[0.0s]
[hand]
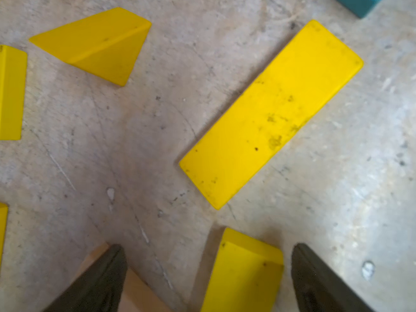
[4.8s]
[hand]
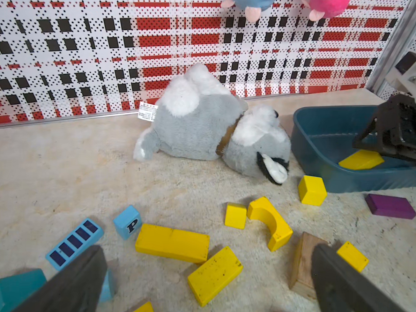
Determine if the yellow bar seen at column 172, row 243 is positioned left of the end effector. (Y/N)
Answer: Y
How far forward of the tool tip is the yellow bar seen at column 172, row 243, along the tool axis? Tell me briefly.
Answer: 121 mm more.
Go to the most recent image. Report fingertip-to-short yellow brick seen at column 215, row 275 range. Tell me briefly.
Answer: Approximately 184 mm.
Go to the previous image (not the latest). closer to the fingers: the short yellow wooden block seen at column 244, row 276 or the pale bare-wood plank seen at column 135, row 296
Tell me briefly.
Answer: Pretty sure it's the short yellow wooden block.
